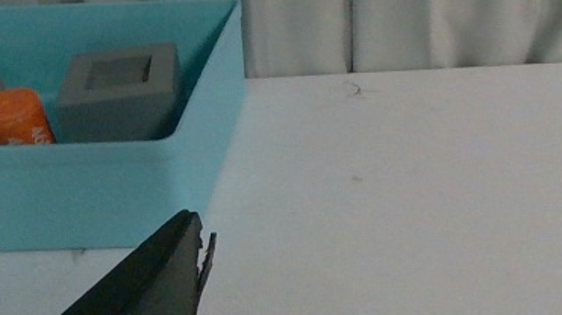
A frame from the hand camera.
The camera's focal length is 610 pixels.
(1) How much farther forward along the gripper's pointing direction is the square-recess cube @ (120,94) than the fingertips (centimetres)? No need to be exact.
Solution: 33
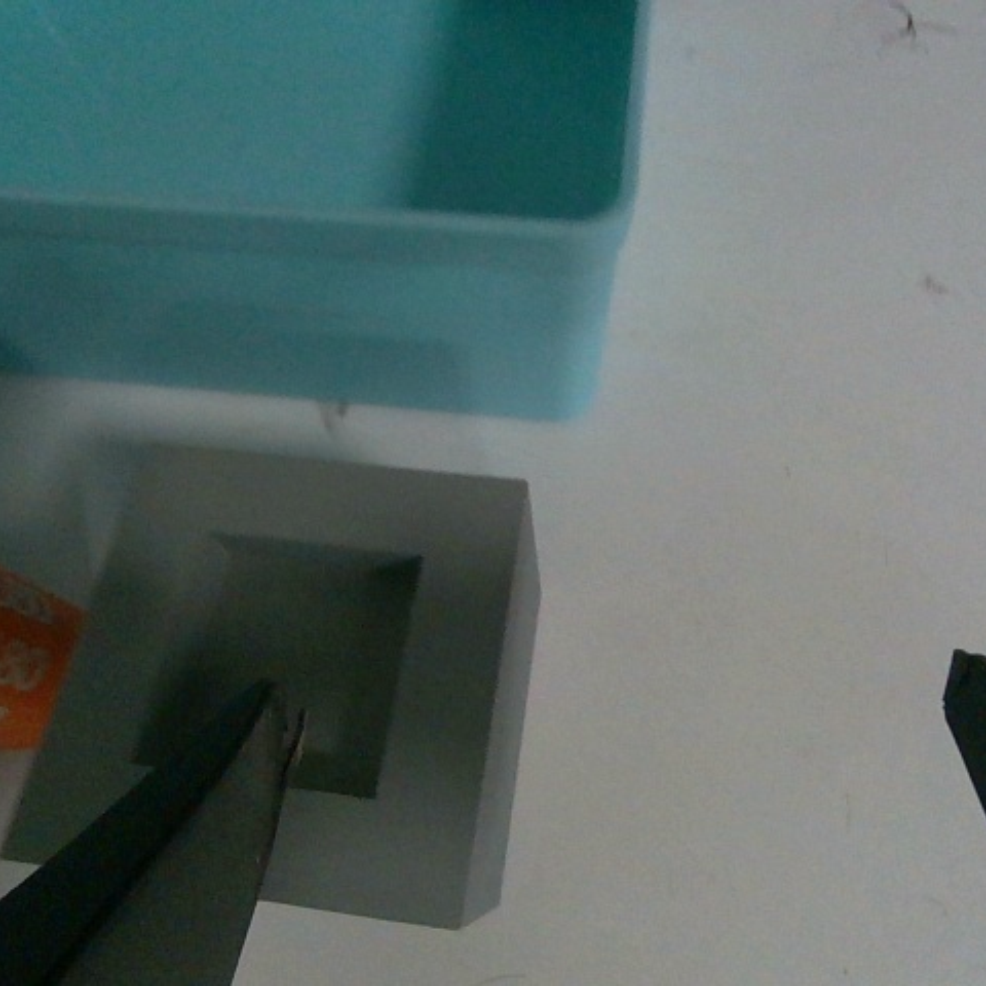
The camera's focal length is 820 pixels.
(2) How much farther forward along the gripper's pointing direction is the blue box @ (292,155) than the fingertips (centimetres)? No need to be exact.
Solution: 29
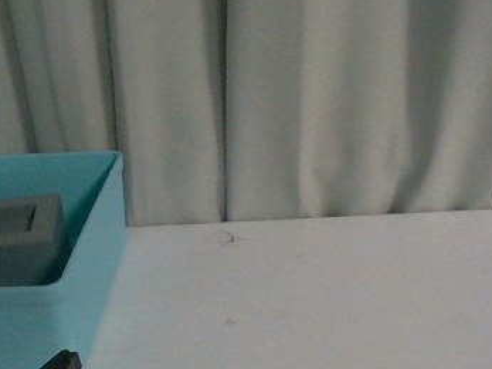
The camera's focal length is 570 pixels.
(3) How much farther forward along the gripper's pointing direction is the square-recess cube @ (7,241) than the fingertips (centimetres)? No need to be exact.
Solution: 34
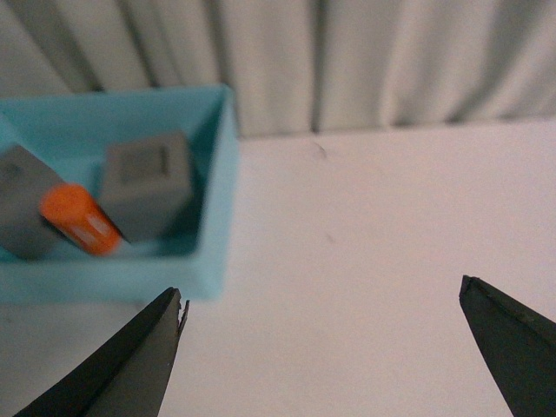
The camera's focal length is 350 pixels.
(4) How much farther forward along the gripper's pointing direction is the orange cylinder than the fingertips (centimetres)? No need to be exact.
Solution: 23
